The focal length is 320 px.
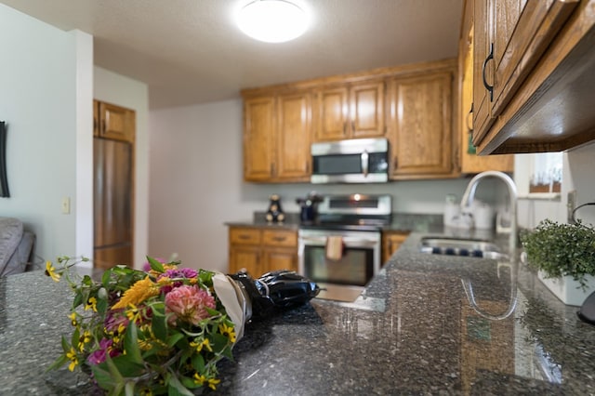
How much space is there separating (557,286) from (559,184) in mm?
437

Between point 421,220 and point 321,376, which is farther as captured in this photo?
point 421,220

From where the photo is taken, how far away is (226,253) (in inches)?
151

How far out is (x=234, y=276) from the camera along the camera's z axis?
669 mm

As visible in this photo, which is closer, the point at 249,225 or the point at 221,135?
the point at 249,225

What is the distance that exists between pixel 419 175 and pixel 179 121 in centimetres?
301

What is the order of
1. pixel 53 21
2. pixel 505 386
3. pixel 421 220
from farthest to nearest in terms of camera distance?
pixel 421 220 → pixel 53 21 → pixel 505 386

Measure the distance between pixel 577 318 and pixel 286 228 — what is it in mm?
2332

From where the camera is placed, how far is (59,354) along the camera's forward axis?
0.55 m

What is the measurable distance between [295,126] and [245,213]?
123 centimetres

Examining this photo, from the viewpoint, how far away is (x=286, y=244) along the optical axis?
9.73 ft

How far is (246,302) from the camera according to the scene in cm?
63

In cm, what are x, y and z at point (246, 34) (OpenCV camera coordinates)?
(-34, -110, 212)

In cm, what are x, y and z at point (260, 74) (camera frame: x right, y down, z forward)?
(-34, -114, 293)

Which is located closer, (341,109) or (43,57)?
(43,57)

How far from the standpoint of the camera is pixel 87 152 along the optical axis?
2.14 metres

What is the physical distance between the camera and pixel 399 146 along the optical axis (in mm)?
2834

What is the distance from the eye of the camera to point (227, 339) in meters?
0.44

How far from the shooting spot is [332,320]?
719 mm

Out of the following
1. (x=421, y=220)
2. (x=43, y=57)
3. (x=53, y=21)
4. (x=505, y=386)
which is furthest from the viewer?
(x=421, y=220)

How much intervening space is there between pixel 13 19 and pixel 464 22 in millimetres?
2265

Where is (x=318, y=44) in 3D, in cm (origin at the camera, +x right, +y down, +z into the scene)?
(15, -113, 231)

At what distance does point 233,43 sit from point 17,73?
134 cm
